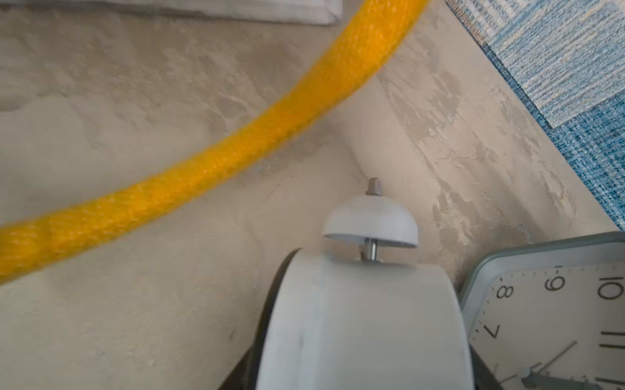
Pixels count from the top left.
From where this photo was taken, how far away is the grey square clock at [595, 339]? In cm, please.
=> 11.6 centimeters
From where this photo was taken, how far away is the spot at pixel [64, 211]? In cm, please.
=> 13.2 centimeters
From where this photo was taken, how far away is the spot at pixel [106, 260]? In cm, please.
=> 13.4 centimeters
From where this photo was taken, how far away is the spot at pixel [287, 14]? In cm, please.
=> 21.5 centimeters
